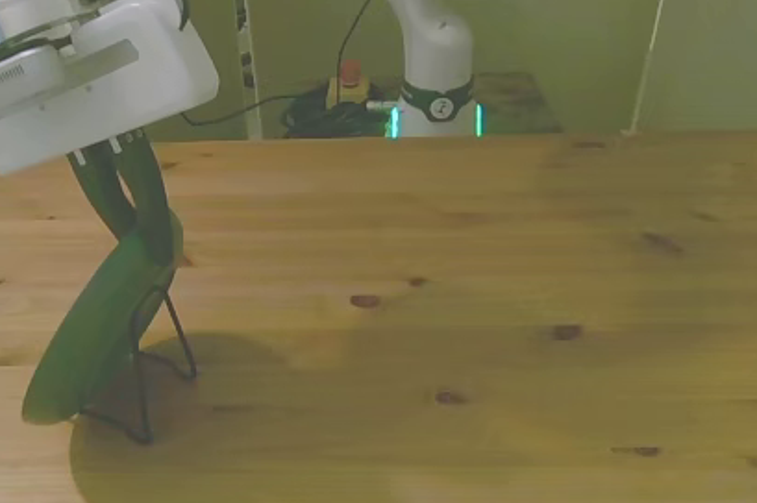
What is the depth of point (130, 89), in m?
0.463
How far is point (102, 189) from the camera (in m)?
0.512
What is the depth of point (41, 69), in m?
0.487
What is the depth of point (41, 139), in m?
0.505
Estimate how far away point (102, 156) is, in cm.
51.7
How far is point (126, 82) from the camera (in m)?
0.462
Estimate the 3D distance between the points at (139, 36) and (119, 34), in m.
0.015
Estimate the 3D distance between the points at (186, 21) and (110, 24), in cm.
4.7
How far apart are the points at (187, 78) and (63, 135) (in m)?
0.112
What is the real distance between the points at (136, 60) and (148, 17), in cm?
3.0
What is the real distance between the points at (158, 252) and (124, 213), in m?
0.039
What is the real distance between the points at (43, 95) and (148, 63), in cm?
9.2
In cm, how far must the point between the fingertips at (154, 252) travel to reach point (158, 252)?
1.8
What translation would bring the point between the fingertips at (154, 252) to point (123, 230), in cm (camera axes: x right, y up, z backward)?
-2.0, 1.7, 1.2
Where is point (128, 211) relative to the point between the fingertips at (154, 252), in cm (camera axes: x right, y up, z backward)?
-1.8, 3.0, 0.3
